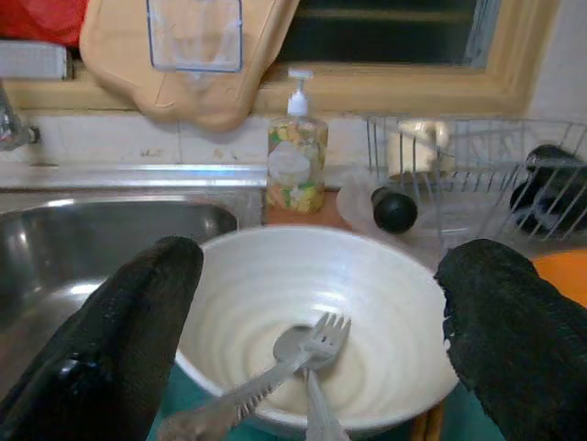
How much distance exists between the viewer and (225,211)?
19.59 inches

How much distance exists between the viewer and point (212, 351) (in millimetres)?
213

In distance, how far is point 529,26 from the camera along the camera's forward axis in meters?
0.558

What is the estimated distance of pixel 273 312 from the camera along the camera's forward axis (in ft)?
0.854

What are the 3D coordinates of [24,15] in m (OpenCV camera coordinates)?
(-0.388, -0.294, 0.538)

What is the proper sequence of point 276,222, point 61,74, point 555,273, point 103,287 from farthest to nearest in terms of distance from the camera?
point 61,74
point 276,222
point 555,273
point 103,287

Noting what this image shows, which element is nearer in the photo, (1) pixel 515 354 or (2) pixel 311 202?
(1) pixel 515 354

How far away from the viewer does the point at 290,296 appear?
267 millimetres

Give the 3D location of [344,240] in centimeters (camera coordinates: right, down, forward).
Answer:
(3.8, 1.6, 27.0)

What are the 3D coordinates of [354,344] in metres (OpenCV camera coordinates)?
(0.041, 0.083, 0.242)

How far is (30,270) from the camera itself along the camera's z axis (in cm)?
50.8

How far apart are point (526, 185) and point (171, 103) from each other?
480 mm

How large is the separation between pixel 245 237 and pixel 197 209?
27.9cm

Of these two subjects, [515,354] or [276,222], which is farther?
[276,222]

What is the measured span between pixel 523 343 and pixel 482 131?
0.617 m

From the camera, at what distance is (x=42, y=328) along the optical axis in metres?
0.490

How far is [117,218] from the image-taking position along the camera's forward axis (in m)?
0.530

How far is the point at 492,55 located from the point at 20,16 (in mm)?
734

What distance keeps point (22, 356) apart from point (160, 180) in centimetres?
28.6

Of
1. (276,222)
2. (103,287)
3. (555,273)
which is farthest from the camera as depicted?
(276,222)

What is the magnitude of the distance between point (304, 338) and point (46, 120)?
0.556m

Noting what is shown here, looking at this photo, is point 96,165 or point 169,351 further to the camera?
point 96,165

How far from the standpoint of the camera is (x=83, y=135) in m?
0.578
